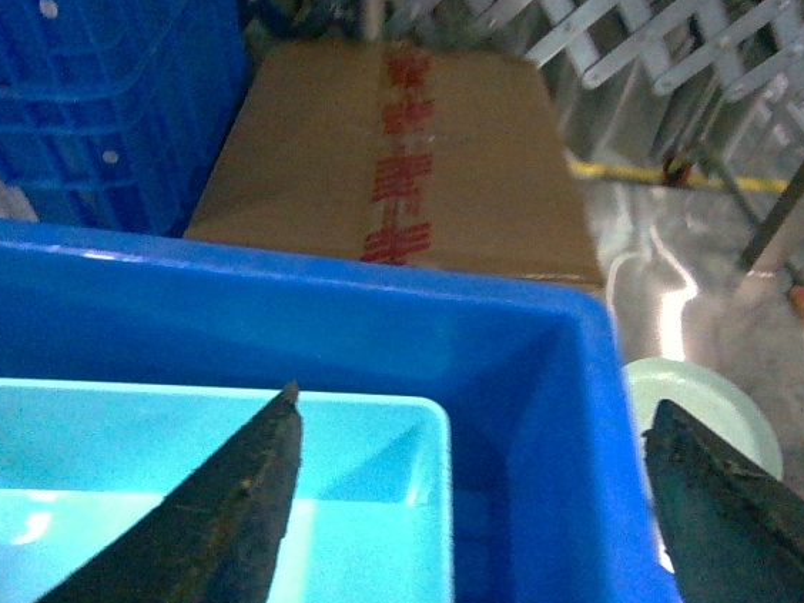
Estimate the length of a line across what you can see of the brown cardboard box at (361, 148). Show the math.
Physical size: about 39.2 cm
Endpoints: (231, 133), (569, 174)
Size in pixels = sqrt((569 - 231)^2 + (174 - 133)^2) = 340 px
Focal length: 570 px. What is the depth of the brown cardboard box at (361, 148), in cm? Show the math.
Distance from the camera = focal length * physical size / size in pixels = 570 * 39.2 / 340 = 65.7 cm
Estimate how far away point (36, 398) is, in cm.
26.8
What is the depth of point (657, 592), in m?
0.17
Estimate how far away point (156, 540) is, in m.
0.07
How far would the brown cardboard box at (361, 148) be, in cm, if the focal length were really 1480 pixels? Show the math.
Distance from the camera = focal length * physical size / size in pixels = 1480 * 39.2 / 340 = 170.6 cm
